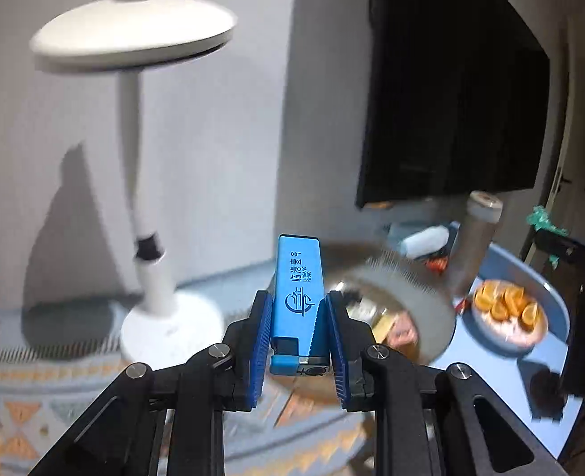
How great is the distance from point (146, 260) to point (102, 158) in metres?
0.15

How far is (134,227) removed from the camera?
0.985 feet

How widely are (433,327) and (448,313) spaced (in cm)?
3.1

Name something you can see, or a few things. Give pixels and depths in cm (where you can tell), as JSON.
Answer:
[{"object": "patterned cloth", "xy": [23, 413]}, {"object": "bowl", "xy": [412, 300], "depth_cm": 42.6}, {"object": "dark screen", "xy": [457, 85], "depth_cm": 35.6}, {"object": "bench", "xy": [555, 300]}, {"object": "tall brown bottle", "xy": [477, 242], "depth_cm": 40.2}, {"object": "white lamp", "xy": [160, 287], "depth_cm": 33.8}]

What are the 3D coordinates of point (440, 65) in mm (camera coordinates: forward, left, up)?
(323, -233, 268)

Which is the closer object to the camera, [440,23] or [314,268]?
[314,268]

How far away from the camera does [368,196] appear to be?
391 millimetres

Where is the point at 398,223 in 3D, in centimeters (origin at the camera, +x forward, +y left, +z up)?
(59.1, -24.0, 3.2)

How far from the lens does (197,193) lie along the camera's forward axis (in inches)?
15.18

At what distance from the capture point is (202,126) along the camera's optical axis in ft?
1.12

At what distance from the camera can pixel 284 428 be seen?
25.7 cm

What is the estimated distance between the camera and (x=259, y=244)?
0.48 meters

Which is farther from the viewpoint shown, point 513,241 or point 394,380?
point 513,241

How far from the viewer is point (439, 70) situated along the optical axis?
12.87 inches

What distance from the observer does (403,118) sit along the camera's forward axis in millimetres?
350

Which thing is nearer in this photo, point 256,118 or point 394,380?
point 394,380

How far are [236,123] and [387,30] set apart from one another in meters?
0.25

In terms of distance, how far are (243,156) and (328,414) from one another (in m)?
0.37
